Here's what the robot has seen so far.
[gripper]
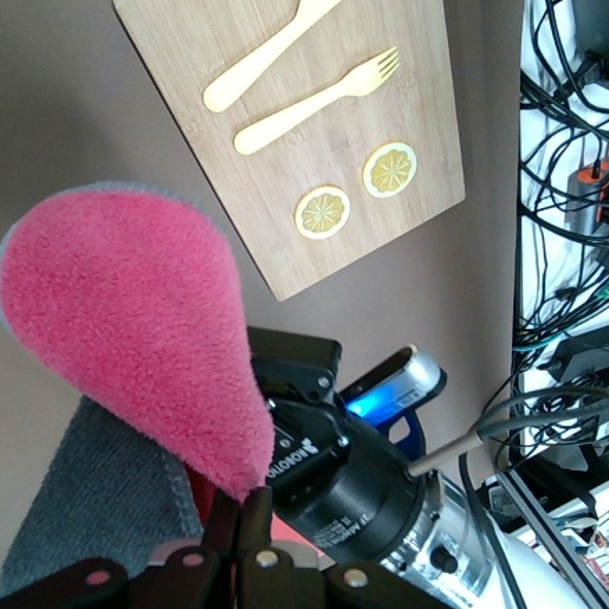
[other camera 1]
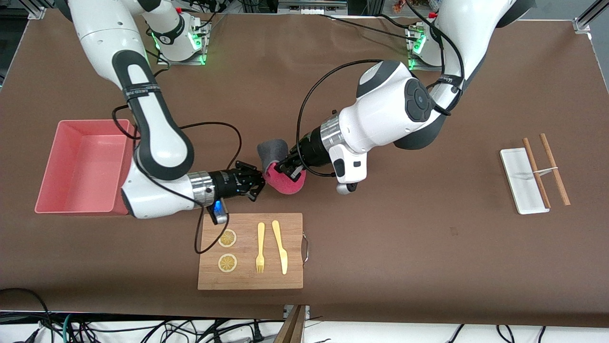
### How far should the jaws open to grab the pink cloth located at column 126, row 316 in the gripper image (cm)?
9.2

